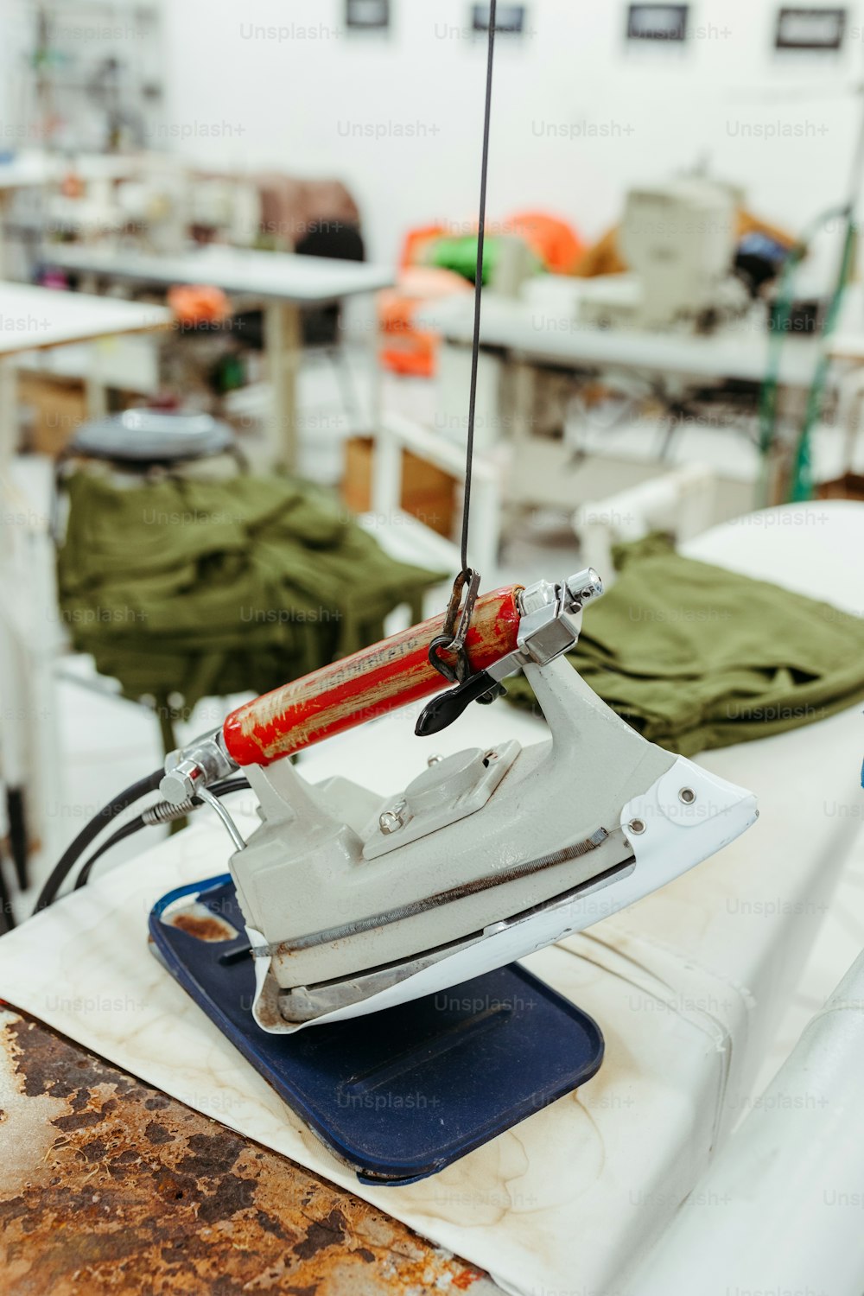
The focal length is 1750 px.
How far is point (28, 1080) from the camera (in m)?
0.774
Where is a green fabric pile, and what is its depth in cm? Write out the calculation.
Location: (222, 582)
Edge pixels: (59, 577), (434, 582)
Apparent size = √((434 - 59)² + (582 - 577)²) = 375 px
Physical size ≈ 30.6 cm
Depth = focal length × physical size / apparent size = 1750 × 30.6 / 375 = 142.8 cm
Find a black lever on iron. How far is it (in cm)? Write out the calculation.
Location: (456, 702)
Edge pixels: (415, 728), (495, 679)
Apparent size = √((495 - 415)² + (728 - 679)²) = 94 px
Physical size ≈ 4.0 cm
Depth = focal length × physical size / apparent size = 1750 × 4.0 / 94 = 74.5 cm
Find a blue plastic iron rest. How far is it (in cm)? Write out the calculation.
Location: (390, 1052)
Edge pixels: (161, 959), (576, 1088)
Apparent size = √((576 - 161)² + (1088 - 959)²) = 435 px
Physical size ≈ 19.5 cm
Depth = focal length × physical size / apparent size = 1750 × 19.5 / 435 = 78.4 cm
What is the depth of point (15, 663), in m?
1.434
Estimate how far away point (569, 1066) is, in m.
0.781
